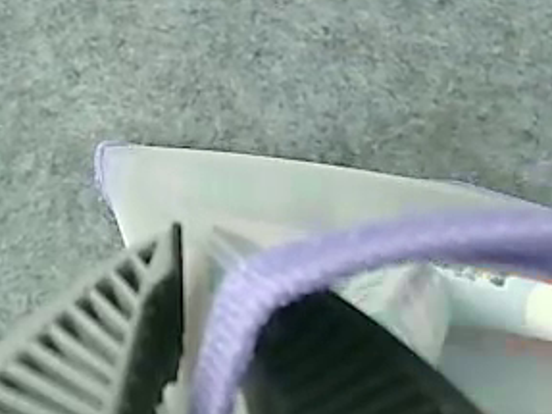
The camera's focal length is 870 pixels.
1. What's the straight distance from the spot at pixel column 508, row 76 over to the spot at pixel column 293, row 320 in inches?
Roughly 10 inches.
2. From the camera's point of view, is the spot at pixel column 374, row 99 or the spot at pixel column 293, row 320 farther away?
The spot at pixel column 374, row 99 is the farther one.
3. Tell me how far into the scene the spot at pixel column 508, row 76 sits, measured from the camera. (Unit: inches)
It's about 13 inches away.
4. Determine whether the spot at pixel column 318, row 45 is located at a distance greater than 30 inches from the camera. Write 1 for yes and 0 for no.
0
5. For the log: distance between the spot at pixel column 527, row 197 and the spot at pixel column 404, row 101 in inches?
approx 2 inches
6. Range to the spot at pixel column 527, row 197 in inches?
That's 13 inches.
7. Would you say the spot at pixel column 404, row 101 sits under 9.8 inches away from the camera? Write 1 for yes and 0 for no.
0
